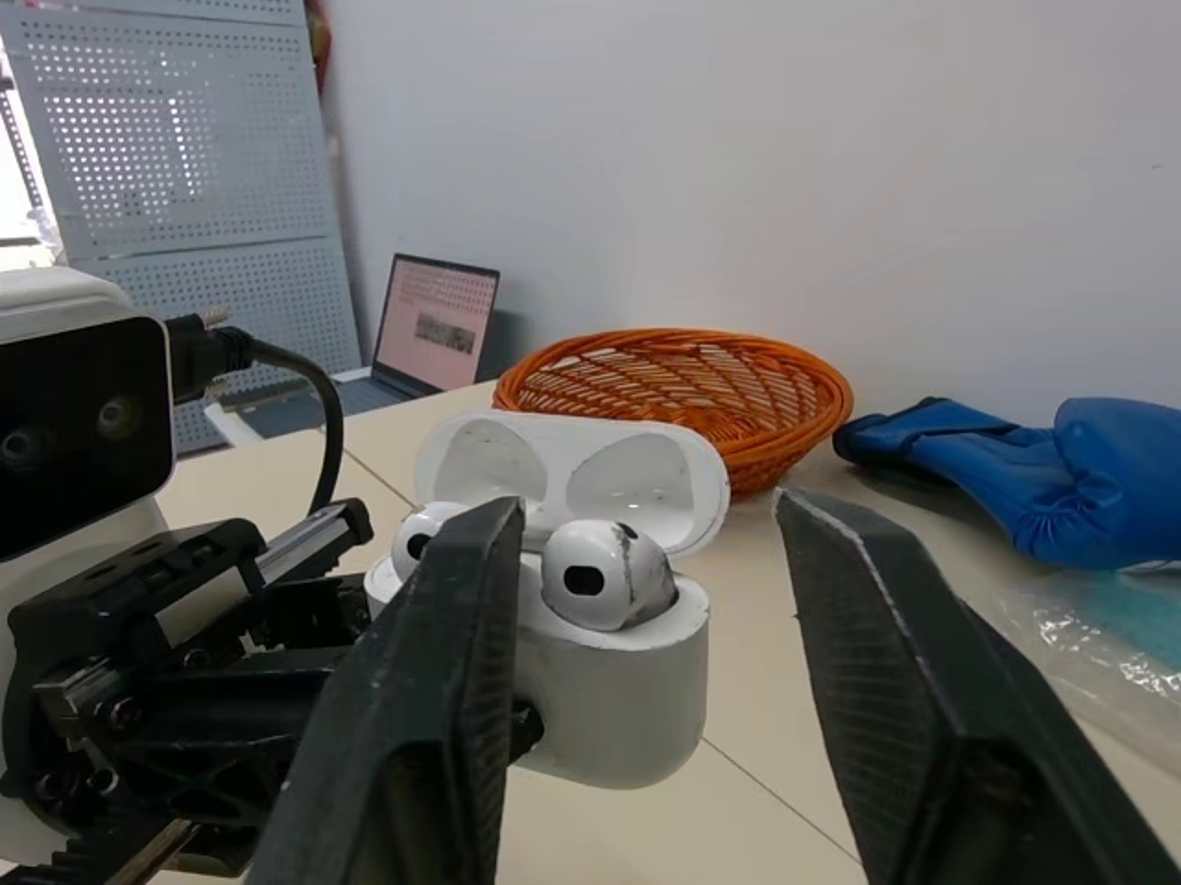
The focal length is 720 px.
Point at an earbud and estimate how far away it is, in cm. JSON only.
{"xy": [604, 572], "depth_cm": 10.6}
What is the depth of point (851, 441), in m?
0.58
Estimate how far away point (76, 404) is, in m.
0.12
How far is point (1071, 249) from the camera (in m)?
0.51
